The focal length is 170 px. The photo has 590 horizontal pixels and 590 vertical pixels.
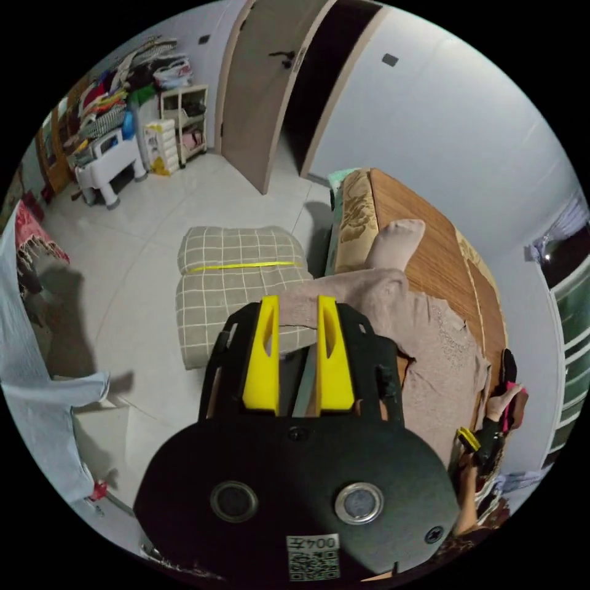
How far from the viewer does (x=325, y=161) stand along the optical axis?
170.2 centimetres

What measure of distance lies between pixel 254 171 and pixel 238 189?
0.26m

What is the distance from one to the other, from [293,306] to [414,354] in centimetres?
48.4

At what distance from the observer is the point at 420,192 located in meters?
1.61

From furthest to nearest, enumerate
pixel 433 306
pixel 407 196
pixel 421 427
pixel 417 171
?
pixel 417 171 → pixel 407 196 → pixel 433 306 → pixel 421 427

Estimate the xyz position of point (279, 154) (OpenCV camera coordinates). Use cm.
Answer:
(-29.0, -219.1, 205.3)

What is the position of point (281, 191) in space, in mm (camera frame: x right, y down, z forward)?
(-193, -1251, 1760)

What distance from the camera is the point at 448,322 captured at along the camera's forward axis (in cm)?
66.7

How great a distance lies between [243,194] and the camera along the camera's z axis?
1.58 meters

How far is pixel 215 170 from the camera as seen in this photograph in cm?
161.0

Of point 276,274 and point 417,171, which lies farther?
point 417,171

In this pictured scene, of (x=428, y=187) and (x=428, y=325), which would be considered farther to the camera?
(x=428, y=187)

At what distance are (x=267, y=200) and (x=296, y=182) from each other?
1.931ft

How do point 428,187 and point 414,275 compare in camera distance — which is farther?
point 428,187

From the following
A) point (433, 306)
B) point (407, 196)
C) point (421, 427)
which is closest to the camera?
point (421, 427)

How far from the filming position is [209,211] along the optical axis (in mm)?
1391

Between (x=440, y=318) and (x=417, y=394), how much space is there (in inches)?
14.80

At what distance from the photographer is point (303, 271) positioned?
22.88 inches

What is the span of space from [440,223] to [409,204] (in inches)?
16.65

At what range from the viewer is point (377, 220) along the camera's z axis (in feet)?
2.57

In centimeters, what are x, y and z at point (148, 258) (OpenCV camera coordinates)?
(-123.0, -34.4, 107.7)

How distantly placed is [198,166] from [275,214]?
4.282ft

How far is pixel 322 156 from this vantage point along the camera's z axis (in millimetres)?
1651
